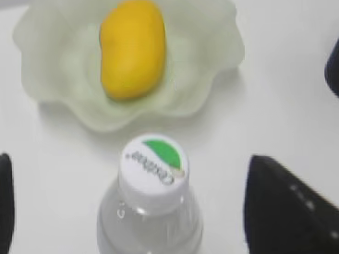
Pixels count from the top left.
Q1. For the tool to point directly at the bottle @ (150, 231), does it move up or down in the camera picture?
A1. Down.

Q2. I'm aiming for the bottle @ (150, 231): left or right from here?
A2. Right.

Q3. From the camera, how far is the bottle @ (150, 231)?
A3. 21.7 cm.

